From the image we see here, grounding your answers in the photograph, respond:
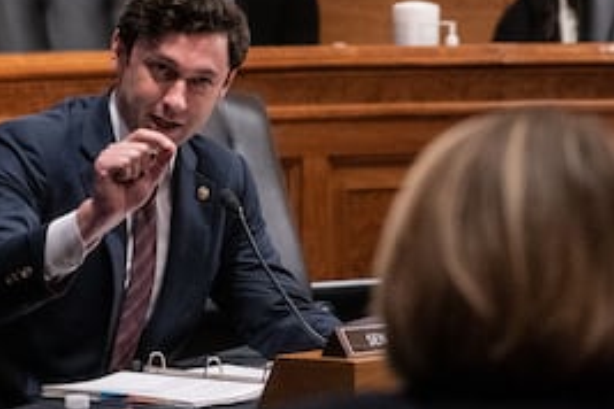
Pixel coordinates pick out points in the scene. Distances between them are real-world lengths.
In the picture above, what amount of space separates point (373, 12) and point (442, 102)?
2995mm

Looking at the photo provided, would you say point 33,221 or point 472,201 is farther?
point 33,221

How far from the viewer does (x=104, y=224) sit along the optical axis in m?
5.24

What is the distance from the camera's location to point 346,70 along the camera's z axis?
9421 millimetres

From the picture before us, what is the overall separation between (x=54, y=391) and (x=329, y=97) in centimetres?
442

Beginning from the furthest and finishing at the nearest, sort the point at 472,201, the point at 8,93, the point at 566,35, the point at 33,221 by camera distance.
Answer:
the point at 566,35
the point at 8,93
the point at 33,221
the point at 472,201

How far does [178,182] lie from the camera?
19.0ft

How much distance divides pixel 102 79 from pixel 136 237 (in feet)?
10.8

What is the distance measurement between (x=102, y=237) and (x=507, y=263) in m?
3.03

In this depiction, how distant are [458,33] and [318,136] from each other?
298 cm

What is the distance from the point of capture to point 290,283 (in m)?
5.93

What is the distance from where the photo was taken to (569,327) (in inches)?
99.3

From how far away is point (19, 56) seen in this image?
8721mm

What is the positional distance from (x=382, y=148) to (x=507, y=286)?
6962mm

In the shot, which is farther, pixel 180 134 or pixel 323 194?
pixel 323 194

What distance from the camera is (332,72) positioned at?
9.42m

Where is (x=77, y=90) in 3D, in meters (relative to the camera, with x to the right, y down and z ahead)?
(-0.59, -0.29, 8.86)

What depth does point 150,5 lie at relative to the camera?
5623 mm

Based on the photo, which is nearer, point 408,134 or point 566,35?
point 408,134

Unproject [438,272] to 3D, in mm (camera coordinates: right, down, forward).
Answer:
(94, 49, 2508)

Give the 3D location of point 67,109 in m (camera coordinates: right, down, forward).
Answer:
(-0.40, -0.16, 5.82)

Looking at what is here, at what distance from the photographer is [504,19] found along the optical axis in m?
11.6

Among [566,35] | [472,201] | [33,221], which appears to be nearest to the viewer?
[472,201]
